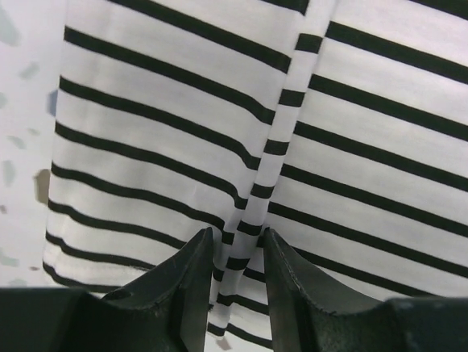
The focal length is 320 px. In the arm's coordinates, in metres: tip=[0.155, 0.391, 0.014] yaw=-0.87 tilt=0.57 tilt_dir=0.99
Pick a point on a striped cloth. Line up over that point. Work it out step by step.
Striped cloth: at (324, 121)
Where the gripper would land: (237, 236)
Offset right in the image ≈ 0.035 m
Offset up in the image ≈ 0.054 m
Image right, in the arm's axes = (cos(yaw), sin(yaw)) = (cos(-0.87), sin(-0.87)) = (0.645, -0.764)
Image up, in the arm's axes = (-sin(yaw), cos(yaw)) = (0.764, 0.645)
Move = offset right * image right + offset up * image up = 0.035 * (0.645, -0.764) + 0.054 * (0.764, 0.645) = (0.064, 0.008) m
Target = tip + move = (0.155, 0.391) + (0.064, 0.008) = (0.219, 0.399) m
Length of the move = sqrt(0.064^2 + 0.008^2) = 0.064 m
Lined up before moving (within 0.02 m)? 0.064 >= 0.02, so no
